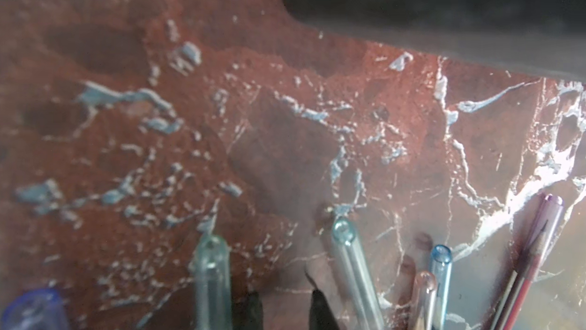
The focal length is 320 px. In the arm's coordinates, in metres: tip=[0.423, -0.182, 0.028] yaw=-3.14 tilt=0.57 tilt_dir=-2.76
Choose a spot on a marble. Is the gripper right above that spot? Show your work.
Marble: at (93, 102)
Where the gripper would land: (275, 290)
Offset right in the image ≈ -0.041 m
Offset up in the image ≈ 0.061 m
Image right, in the arm's axes = (cos(yaw), sin(yaw)) = (cos(-3.14), sin(-3.14)) = (-1.000, -0.002)
Image up, in the arm's axes = (-sin(yaw), cos(yaw)) = (0.002, -1.000)
Move = offset right × image right + offset up × image up = -0.041 × (-1.000, -0.002) + 0.061 × (0.002, -1.000) = (0.041, -0.061) m
Goal = tip + move = (0.423, -0.182) + (0.041, -0.061) = (0.464, -0.243) m
Distance to move = √(0.041² + (-0.061)²) = 0.073 m
Lined up (within 0.02 m)? 0.073 ≥ 0.02, so no
